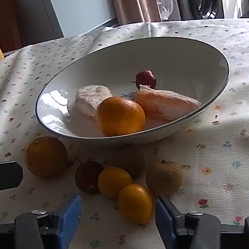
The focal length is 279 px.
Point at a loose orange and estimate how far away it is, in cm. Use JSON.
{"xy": [46, 157], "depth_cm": 23.8}
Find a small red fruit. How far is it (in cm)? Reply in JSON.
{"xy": [145, 79], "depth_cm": 29.8}
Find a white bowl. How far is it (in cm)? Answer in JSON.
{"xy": [218, 55], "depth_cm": 27.5}
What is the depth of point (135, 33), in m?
0.508
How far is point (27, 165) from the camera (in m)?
0.247
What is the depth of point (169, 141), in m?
0.243
